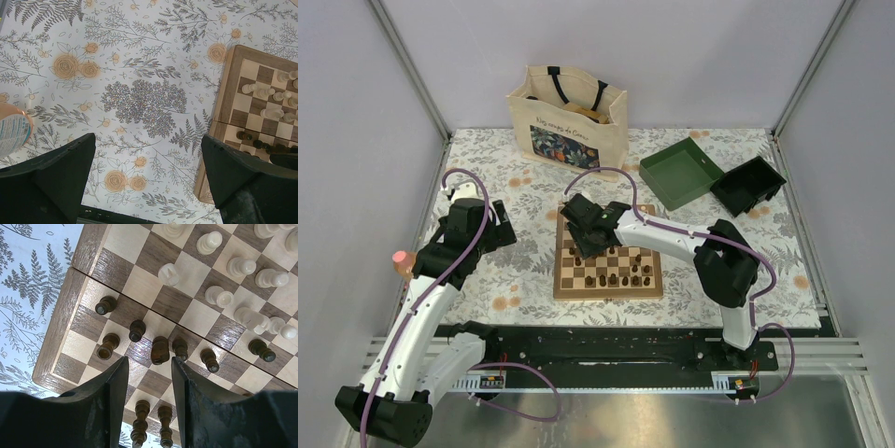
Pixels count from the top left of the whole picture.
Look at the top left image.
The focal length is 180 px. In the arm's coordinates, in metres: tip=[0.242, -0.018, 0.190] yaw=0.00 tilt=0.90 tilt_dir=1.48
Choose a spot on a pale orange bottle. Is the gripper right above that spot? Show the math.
Pale orange bottle: at (11, 128)
Going straight down, the gripper lands at: (137, 126)
Error right in the image ≈ -0.178 m
Error up in the image ≈ -0.002 m
Image right, in the arm's axes = (cos(yaw), sin(yaw)) = (cos(0.00), sin(0.00)) = (1.000, 0.000)
Image up, in the arm's axes = (-sin(yaw), cos(yaw)) = (0.000, 1.000)
Move = error right × image right + error up × image up = -0.178 × (1.000, 0.000) + (-0.002) × (0.000, 1.000) = (-0.178, -0.002) m
New position = tip + move = (0.242, -0.018) + (-0.178, -0.002) = (0.064, -0.020) m
Distance to move = √((-0.178)² + (-0.002)²) = 0.178 m
Lined up (within 0.02 m)? 0.178 ≥ 0.02, so no
